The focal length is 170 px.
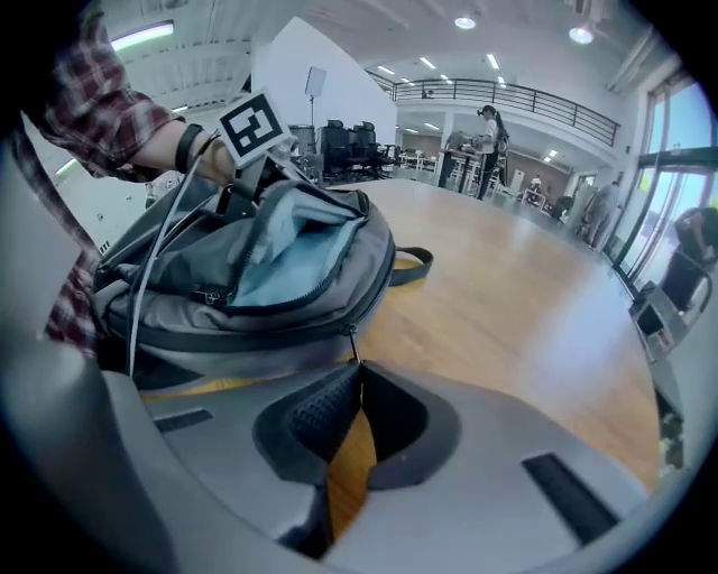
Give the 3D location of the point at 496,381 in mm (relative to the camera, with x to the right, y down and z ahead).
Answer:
(113, 86, 108)

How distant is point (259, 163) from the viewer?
13.8 centimetres

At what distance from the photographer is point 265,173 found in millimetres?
165

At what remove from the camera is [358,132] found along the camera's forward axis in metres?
2.666

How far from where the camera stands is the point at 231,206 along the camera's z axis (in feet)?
0.557

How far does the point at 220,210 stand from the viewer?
6.68 inches

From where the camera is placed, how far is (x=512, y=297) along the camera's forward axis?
183 mm

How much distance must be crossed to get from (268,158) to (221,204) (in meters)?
0.088

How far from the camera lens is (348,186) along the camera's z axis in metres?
0.600

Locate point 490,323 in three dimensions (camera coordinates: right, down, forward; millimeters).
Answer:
(138, 46, 154)

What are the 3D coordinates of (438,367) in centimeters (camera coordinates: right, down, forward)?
(6.2, 7.1, 12.3)

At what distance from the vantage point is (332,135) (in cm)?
244.7

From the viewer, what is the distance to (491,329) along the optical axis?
14.9 centimetres
